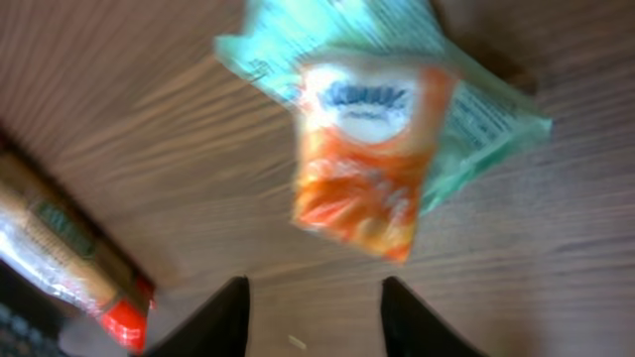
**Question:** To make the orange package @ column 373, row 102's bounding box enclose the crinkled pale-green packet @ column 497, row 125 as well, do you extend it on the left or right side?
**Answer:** right

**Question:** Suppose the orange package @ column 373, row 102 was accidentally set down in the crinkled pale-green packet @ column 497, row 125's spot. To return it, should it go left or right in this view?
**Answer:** left

